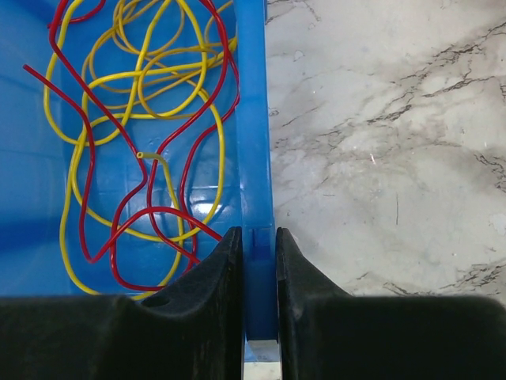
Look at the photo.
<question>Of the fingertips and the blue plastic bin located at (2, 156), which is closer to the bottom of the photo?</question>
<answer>the fingertips</answer>
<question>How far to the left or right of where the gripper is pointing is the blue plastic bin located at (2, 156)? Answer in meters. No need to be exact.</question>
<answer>0.14 m left</answer>
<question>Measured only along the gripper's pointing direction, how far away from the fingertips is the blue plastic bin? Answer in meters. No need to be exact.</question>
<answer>0.05 m</answer>
